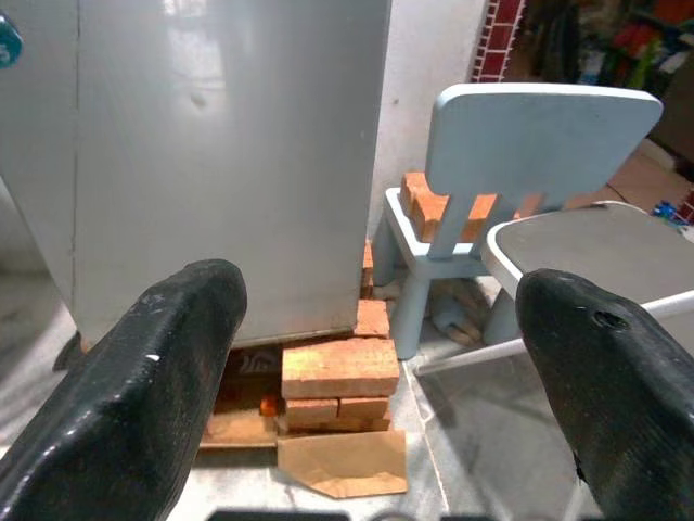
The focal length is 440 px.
Using depth, how far is the point at (x=461, y=430) from the point at (x=290, y=477)? About 0.354 m.
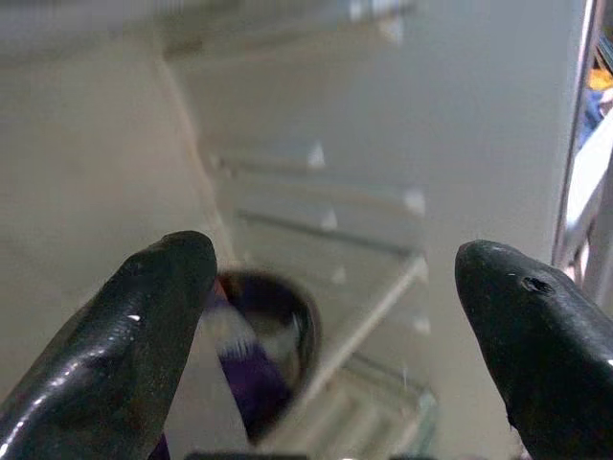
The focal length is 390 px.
Using depth, how far is the point at (x=492, y=264) from the point at (x=445, y=22)? About 0.181 m.
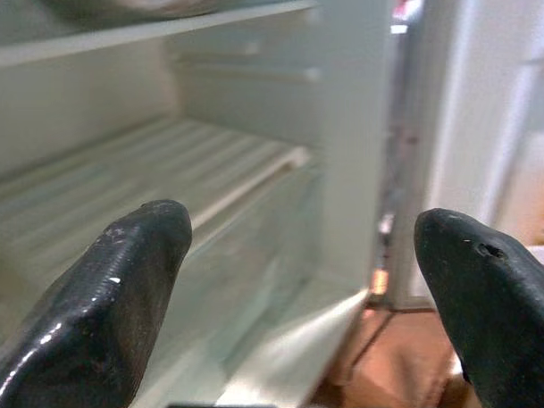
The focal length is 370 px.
Using depth, how far is the point at (x=472, y=155) from the point at (x=250, y=401)? About 0.372 m.
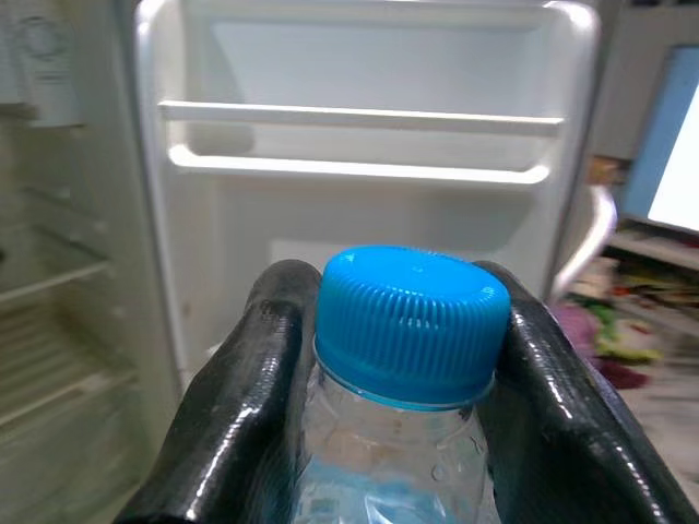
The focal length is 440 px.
Using depth, how far is the point at (x=227, y=264) from the point at (x=364, y=140)? About 0.215 m.
